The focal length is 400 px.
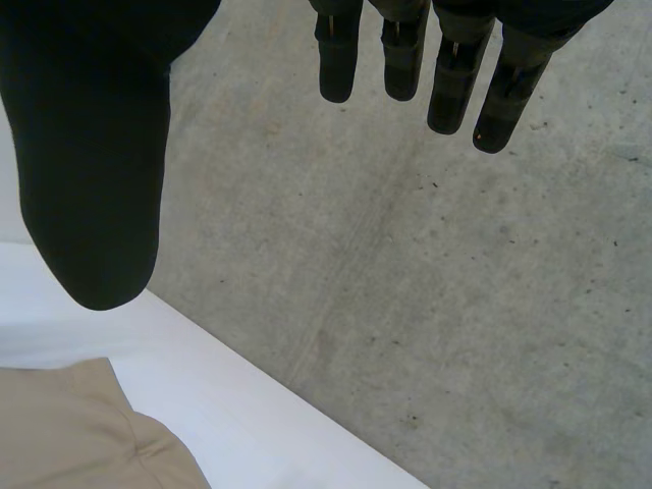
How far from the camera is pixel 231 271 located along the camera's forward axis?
778 mm

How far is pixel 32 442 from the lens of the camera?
14.61 inches

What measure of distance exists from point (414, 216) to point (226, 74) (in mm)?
496

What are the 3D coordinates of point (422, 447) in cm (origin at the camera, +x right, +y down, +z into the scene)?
(15.6, 32.2, 62.2)

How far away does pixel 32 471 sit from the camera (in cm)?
34.6

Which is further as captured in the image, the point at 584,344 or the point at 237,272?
the point at 237,272

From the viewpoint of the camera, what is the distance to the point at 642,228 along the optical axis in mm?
548

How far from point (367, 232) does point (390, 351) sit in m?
0.201

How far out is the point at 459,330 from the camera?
2.034 feet

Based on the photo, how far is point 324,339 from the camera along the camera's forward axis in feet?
2.287

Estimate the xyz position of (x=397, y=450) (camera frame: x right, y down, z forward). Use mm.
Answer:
(120, 333, 634)

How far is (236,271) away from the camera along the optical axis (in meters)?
0.773

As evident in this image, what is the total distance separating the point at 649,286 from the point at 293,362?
54.5 cm

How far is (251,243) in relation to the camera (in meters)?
0.768

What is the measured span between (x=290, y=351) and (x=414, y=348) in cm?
21.8

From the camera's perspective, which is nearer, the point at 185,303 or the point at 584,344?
the point at 584,344

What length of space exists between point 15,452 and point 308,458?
332 mm

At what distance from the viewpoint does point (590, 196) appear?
575mm

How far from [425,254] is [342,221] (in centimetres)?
15.3

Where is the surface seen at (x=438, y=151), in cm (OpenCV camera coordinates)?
(19.1, -14.8, 66.1)
